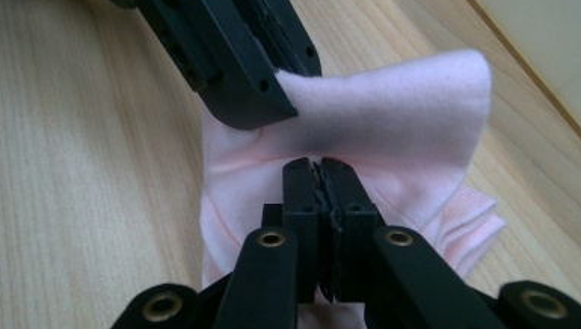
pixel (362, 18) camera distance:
6.5 in.
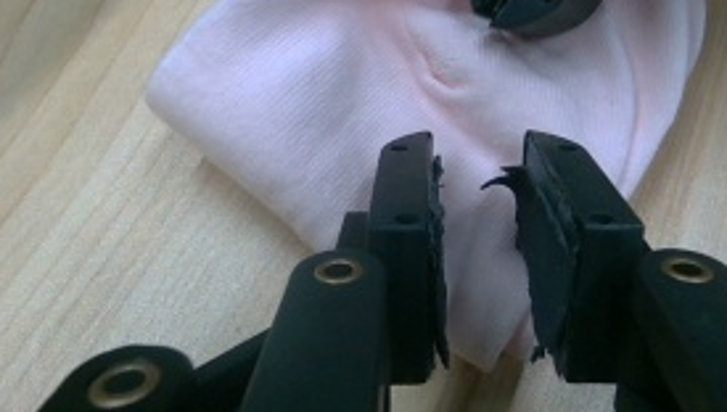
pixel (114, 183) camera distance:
5.0 in.
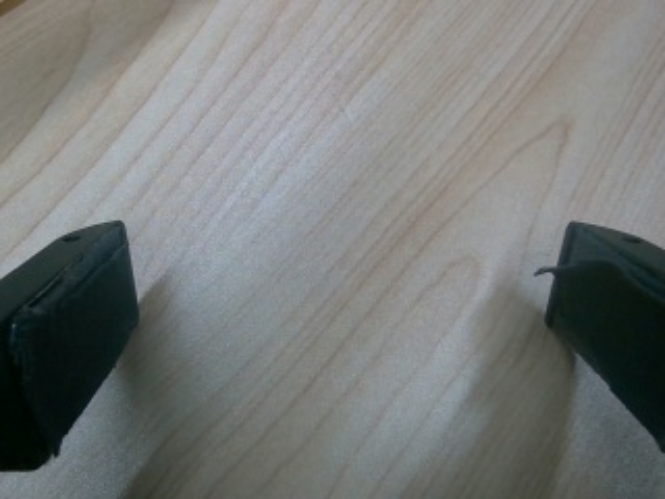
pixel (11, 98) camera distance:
4.5 in.
